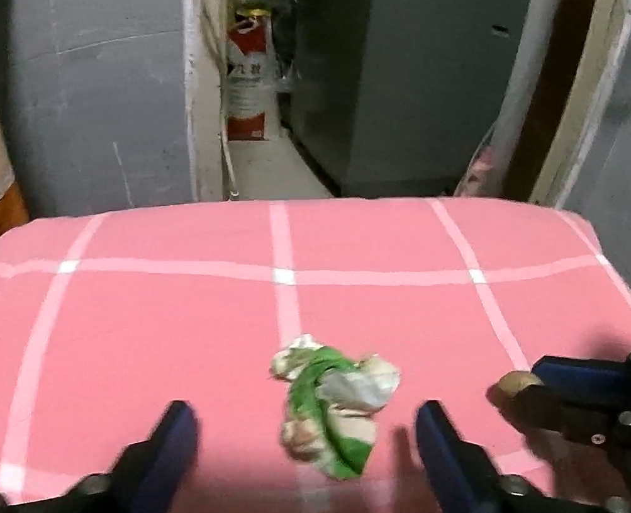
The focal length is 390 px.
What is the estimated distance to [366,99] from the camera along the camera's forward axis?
885 mm

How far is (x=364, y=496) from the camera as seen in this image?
4.33 inches

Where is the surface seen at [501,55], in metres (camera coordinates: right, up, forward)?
(0.513, 0.578, 0.884)

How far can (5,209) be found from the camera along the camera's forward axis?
283 mm

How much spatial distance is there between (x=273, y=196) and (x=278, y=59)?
58.2cm

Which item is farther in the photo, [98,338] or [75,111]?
[75,111]

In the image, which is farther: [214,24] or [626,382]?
[214,24]

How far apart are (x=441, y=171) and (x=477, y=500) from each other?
3.740 feet

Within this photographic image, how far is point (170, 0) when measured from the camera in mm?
356

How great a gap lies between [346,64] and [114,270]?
0.900 m

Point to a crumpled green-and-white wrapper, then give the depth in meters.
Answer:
(330, 412), 0.109 meters

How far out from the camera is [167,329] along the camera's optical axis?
0.146 metres

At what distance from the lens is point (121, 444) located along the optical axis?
0.347 feet

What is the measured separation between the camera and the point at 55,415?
104 mm

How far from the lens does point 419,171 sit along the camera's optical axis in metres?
1.087

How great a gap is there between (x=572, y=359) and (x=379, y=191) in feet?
3.275

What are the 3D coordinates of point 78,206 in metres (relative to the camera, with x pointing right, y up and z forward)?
(-0.336, 0.081, 0.478)

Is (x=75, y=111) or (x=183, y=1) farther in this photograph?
(x=75, y=111)
